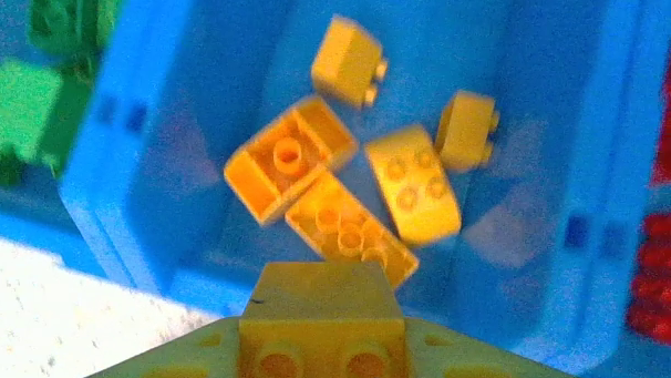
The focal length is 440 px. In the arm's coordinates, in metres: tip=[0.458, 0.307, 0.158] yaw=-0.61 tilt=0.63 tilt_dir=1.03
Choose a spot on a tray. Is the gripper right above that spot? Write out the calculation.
Tray: pixel (461, 0)
Spot straight below the gripper: (324, 342)
Gap right in the image ≈ 0.075 m
Gap up in the image ≈ 0.163 m
Image right, in the arm's axes = (cos(yaw), sin(yaw)) = (cos(-0.61), sin(-0.61)) = (0.820, -0.573)
Image up, in the arm's axes = (-sin(yaw), cos(yaw)) = (0.573, 0.820)
Move = gap right · image right + gap up · image up = 0.075 · (0.820, -0.573) + 0.163 · (0.573, 0.820) = (0.155, 0.091) m
New position = tip + move = (0.458, 0.307) + (0.155, 0.091) = (0.613, 0.398) m
Length of the move = √(0.155² + 0.091²) = 0.180 m
Lined up (within 0.02 m)? 0.180 ≥ 0.02, so no
